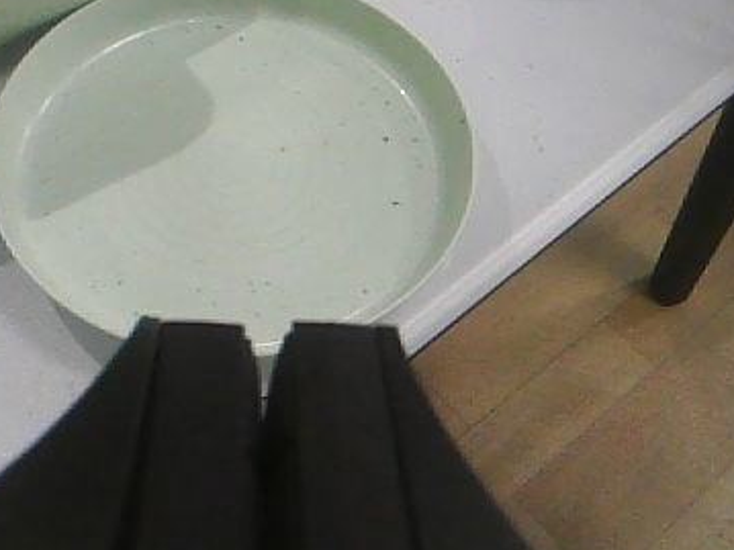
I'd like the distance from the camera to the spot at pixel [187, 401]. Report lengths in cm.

The depth is 9.7 centimetres.

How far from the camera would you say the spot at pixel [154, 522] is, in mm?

The spot at pixel [154, 522] sits about 81 millimetres away.

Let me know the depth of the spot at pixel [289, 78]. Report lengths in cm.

I'd say 41.2 centimetres.

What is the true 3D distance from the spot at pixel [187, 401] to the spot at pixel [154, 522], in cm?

I get 1.8 centimetres.

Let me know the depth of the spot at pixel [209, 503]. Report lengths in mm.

Approximately 84 millimetres.

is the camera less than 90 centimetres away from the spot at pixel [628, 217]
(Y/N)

N

